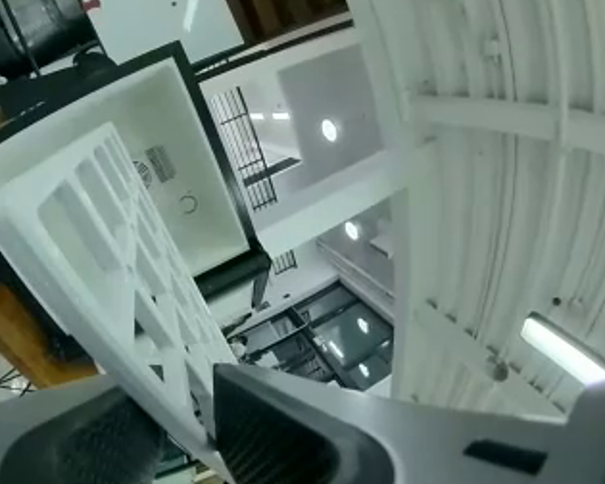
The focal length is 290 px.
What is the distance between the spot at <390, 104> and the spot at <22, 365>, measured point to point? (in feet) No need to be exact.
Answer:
about 7 feet
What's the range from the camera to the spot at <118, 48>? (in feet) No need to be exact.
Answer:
about 4 feet
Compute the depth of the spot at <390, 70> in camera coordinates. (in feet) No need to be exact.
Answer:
about 5 feet
